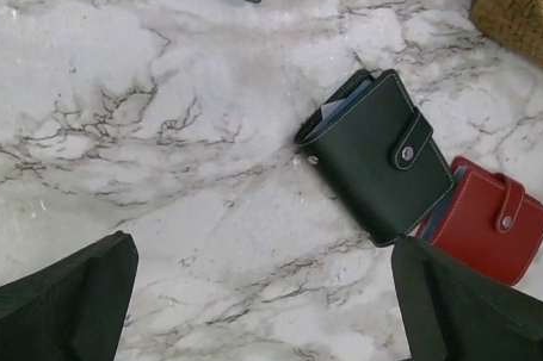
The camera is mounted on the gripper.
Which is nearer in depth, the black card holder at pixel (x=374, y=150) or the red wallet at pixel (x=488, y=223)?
The black card holder.
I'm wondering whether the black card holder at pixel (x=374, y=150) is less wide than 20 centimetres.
Yes.
